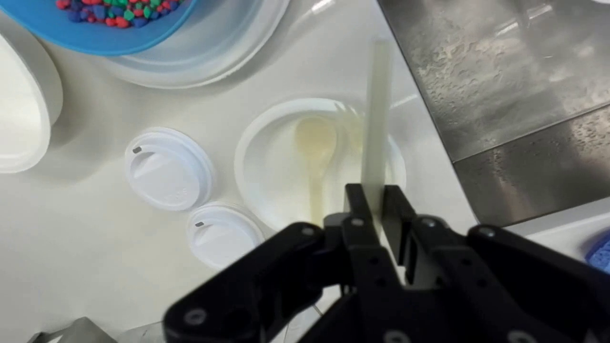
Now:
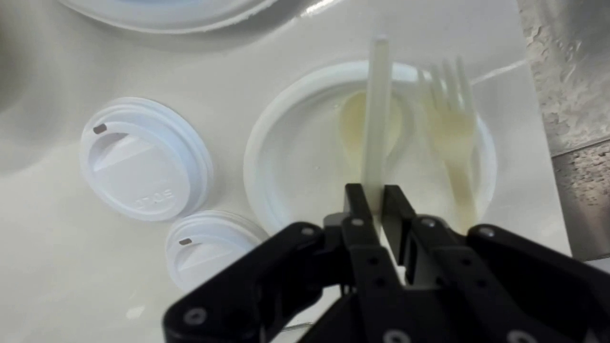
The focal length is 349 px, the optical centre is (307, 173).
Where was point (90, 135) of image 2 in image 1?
[131, 154]
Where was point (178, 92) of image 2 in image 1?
[187, 122]
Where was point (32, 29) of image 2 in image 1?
[89, 85]
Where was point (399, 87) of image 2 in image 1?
[330, 116]
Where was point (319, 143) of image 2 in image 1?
[284, 153]
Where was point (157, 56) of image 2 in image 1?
[172, 99]
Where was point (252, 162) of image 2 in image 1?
[240, 168]
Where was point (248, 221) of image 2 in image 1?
[242, 209]
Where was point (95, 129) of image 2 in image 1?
[134, 150]
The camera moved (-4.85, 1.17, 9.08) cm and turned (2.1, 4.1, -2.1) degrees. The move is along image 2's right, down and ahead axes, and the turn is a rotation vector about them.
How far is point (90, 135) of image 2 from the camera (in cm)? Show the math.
In image 1: (131, 154)
Lens distortion: small
With the camera's turn undone = (131, 154) rotated by (-2.1, -4.1, 2.1) degrees = (99, 159)
Disparity in y = 159 - 135 = 24 px
Pixels from centre = 159 - 173 = -14 px
Depth = (focal length × move down - pixels from centre × move ahead) / disparity = (349 × 1.17 - (-14) × 9.08) / 24 = (408.33 - (-127.12)) / 24 = 535.45 / 24 = 22.3 cm
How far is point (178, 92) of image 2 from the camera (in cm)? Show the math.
In image 1: (187, 122)
Lens distortion: small
With the camera's turn undone = (187, 122) rotated by (-2.1, -4.1, 2.1) degrees = (161, 129)
Disparity in y = 129 - 92 = 37 px
Pixels from centre = 129 - 173 = -44 px
Depth = (focal length × move down - pixels from centre × move ahead) / disparity = (349 × 1.17 - (-44) × 9.08) / 37 = (408.33 - (-399.52)) / 37 = 807.85 / 37 = 21.8 cm
